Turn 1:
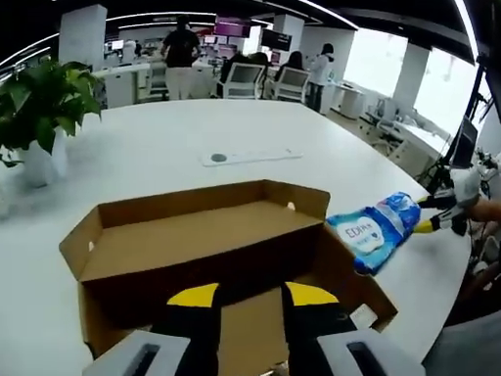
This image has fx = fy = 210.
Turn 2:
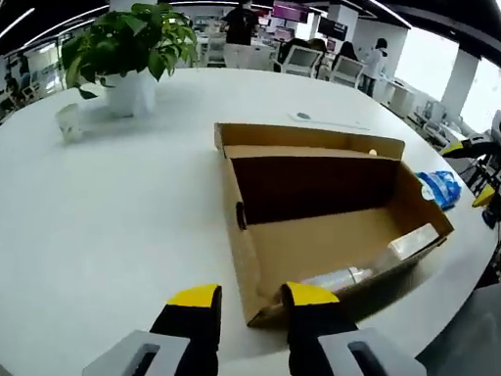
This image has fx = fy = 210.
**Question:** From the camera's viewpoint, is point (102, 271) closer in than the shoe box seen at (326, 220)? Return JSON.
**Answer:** {"value": true}

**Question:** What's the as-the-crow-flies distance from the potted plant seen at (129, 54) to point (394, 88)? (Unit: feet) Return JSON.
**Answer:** {"value_ft": 17}

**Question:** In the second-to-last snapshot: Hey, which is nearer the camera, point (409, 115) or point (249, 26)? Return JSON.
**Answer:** {"value": "point (249, 26)"}

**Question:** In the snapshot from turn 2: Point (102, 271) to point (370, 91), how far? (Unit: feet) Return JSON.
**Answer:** {"value_ft": 14}

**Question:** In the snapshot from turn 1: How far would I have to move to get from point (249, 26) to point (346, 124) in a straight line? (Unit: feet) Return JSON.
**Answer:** {"value_ft": 9}

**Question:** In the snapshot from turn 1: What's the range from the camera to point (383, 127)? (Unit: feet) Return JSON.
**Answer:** {"value_ft": 10}

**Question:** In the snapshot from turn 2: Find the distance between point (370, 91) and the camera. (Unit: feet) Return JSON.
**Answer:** {"value_ft": 10}

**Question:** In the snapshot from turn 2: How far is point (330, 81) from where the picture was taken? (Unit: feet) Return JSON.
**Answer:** {"value_ft": 9}

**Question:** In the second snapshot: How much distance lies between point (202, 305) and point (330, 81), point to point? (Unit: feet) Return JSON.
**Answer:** {"value_ft": 11}

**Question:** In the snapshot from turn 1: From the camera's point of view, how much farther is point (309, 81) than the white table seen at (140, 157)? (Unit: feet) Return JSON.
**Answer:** {"value_ft": 9}

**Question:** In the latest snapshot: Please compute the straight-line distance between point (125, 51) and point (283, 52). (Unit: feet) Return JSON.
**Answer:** {"value_ft": 8}

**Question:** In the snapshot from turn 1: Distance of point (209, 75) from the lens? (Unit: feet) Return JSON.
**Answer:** {"value_ft": 9}

